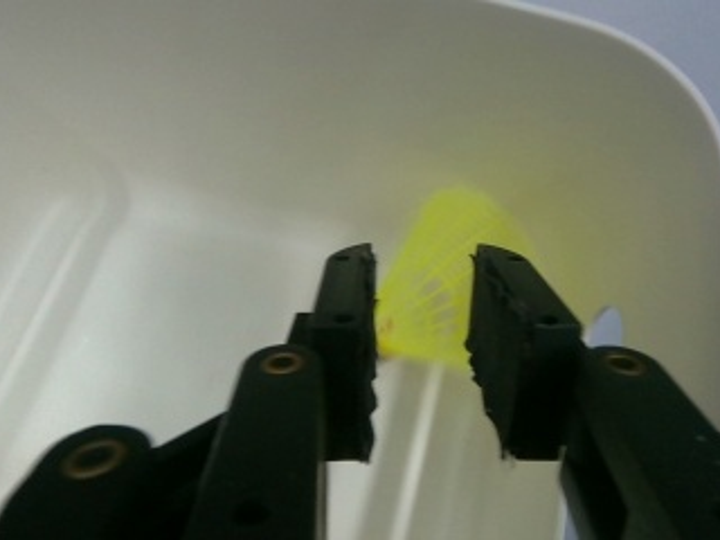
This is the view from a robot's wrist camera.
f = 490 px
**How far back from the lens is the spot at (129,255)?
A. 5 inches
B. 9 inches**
B.

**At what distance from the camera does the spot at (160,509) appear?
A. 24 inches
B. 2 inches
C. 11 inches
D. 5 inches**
B.

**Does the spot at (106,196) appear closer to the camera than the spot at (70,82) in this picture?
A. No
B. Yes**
A.

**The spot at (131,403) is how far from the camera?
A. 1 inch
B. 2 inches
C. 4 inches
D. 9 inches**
D.

